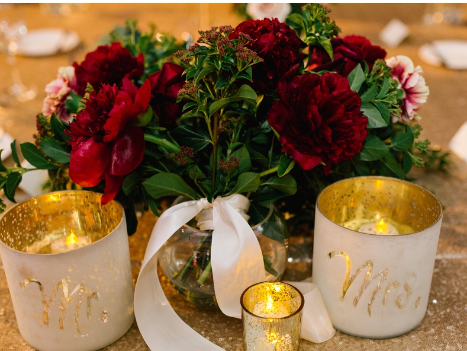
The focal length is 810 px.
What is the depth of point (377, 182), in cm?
81.7
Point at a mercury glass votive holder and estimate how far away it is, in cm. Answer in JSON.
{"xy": [68, 270], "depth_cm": 70.6}
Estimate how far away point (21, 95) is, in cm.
135.9
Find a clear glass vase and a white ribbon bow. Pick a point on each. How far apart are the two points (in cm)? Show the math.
Clear glass vase: at (199, 265), depth ≈ 77.8 cm
White ribbon bow: at (227, 277), depth ≈ 74.6 cm
Difference across the image ≈ 2.9 cm
Depth difference = 77.8 - 74.6 = 3.2 cm
Distance = sqrt(difference across the image^2 + depth difference^2) = sqrt(2.9^2 + 3.2^2) = 4.3 cm
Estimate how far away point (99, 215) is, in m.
0.807
